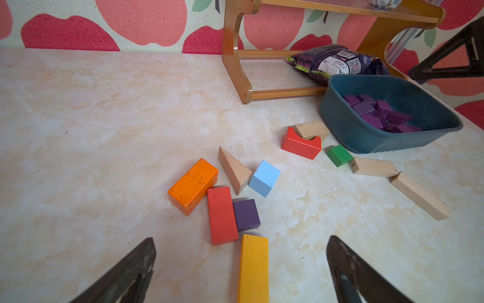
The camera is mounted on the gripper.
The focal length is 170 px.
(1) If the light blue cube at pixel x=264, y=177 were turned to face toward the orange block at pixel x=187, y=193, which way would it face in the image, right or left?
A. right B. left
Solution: B
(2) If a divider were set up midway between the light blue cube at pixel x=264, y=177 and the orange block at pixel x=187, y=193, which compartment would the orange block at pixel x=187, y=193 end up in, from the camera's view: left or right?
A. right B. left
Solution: B
